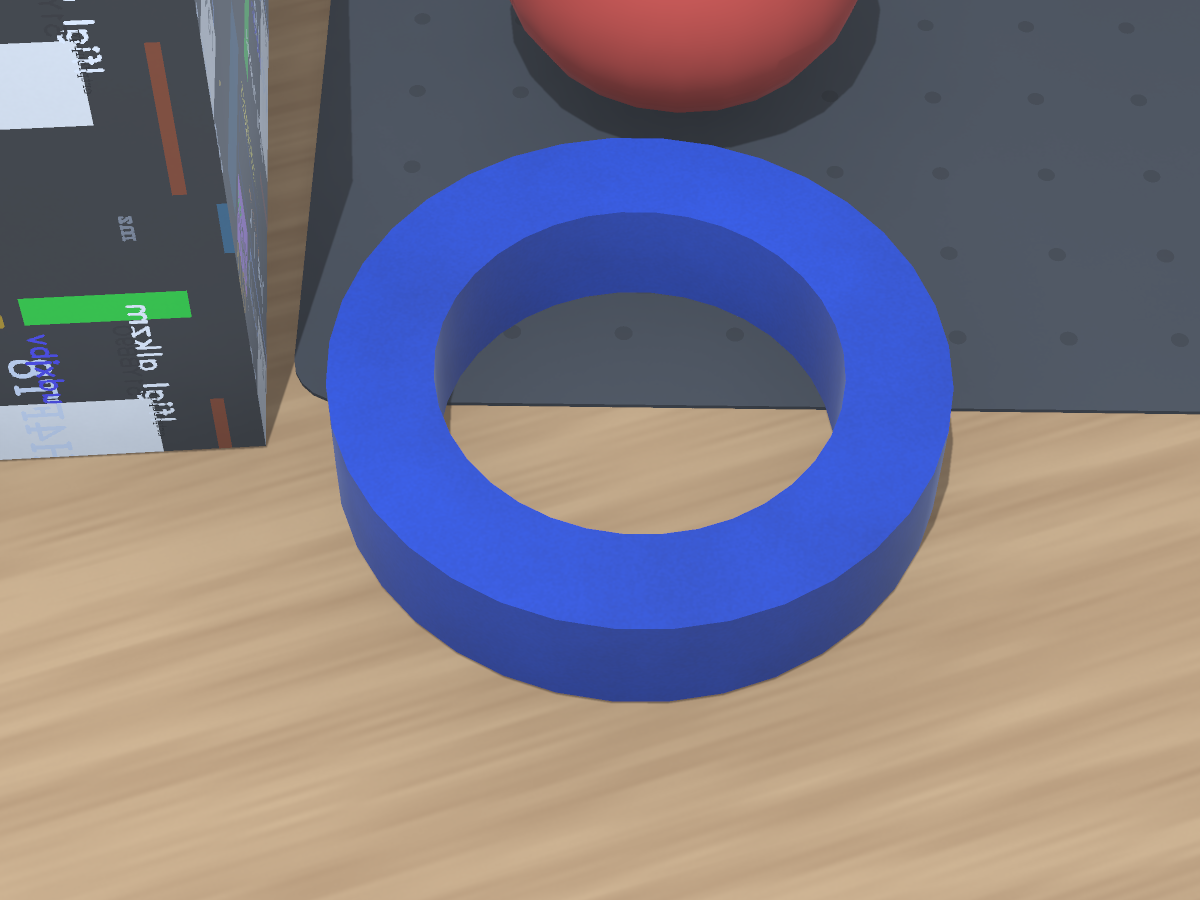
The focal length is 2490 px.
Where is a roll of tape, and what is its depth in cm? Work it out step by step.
Location: (638, 587)
Opposite edges: (335, 457), (952, 380)
Apparent span = sqrt((952 - 335)**2 + (457 - 380)**2) = 622 px
Real span ~ 11.4 cm
Distance from the camera = focal length * real span / apparent span = 2490 * 11.4 / 622 = 45.6 cm
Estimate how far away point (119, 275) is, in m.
0.434
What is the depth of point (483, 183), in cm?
48.6
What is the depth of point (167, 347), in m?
0.451
